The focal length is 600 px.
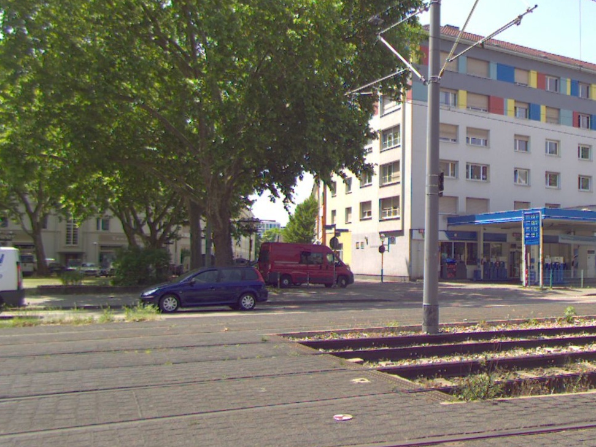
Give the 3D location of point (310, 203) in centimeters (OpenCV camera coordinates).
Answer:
(162, -216, 6953)

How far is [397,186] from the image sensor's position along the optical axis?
4740 centimetres

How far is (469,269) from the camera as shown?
158 feet

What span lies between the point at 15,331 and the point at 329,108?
16.4m

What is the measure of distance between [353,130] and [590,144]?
3487 cm

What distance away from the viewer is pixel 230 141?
86.5 feet

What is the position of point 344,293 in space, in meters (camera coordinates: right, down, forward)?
(2.12, 3.03, 27.44)

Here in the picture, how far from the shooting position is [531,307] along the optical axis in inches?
660

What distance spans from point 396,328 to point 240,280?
8.65 m

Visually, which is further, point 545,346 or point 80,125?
point 80,125

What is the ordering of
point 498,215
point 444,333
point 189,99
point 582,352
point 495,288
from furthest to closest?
point 498,215 > point 495,288 > point 189,99 > point 444,333 > point 582,352

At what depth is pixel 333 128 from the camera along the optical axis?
980 inches

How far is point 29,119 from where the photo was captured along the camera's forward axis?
2515cm

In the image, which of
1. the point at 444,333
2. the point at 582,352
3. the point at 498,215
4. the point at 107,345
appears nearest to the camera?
the point at 582,352

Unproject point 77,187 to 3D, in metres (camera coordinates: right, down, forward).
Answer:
(-14.43, -2.29, 44.05)

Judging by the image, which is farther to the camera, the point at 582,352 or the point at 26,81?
the point at 26,81

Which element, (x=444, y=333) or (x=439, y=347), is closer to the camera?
(x=439, y=347)

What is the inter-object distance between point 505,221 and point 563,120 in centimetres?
1263

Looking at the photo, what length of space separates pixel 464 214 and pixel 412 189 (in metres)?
4.44

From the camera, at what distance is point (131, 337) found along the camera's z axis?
10712 millimetres

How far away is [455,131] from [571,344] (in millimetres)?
39441

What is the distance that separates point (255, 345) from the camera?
9656mm

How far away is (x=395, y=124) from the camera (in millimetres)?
48474
